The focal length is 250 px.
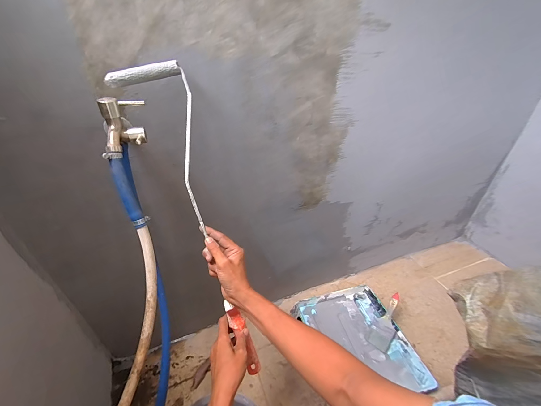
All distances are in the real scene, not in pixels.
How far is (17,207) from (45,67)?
0.854ft

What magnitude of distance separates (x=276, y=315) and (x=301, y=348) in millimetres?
62

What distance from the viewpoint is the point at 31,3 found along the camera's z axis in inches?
13.69

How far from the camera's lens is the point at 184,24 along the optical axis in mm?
418

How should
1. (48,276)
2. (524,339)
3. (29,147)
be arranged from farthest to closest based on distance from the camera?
(48,276) > (29,147) > (524,339)

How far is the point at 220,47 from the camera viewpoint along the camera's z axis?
1.498ft

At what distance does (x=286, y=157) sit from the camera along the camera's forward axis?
63.1 centimetres

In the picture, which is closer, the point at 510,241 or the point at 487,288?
the point at 487,288

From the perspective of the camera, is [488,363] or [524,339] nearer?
[524,339]

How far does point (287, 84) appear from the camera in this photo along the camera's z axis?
529mm

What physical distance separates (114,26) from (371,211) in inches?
33.46

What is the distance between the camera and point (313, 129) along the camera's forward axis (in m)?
0.617

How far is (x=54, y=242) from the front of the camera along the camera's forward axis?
1.706ft

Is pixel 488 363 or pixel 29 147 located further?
pixel 29 147

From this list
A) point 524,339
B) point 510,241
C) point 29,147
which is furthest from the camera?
point 510,241

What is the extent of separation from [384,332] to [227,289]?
2.106ft

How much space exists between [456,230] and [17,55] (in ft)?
5.286

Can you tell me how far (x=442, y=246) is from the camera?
122.4cm

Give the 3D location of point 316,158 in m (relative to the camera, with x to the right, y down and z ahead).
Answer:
(0.124, -0.120, 0.667)

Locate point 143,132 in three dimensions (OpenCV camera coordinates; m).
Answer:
(-0.218, -0.120, 0.421)

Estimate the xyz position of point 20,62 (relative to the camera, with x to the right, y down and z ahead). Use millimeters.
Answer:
(-382, -215, 376)

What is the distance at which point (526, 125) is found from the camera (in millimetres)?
949

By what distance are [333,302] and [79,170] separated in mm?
848
